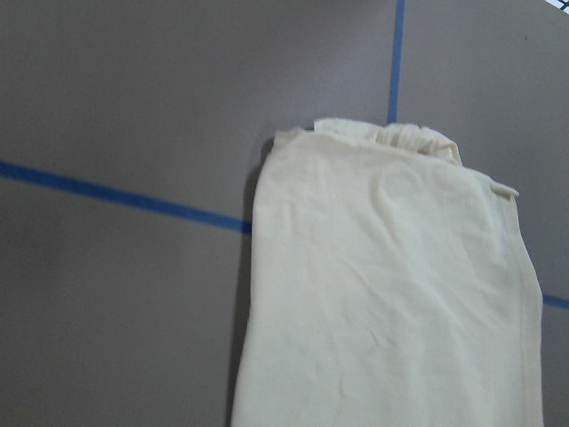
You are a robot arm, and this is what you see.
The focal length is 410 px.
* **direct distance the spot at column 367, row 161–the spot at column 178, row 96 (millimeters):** 158
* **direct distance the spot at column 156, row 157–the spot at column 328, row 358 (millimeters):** 193
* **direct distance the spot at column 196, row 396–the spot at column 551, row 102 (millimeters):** 507
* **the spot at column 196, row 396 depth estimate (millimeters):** 269
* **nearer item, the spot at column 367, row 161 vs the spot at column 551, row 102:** spot at column 367, row 161
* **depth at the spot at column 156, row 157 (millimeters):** 294
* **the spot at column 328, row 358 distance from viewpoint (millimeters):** 305
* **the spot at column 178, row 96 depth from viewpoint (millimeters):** 312
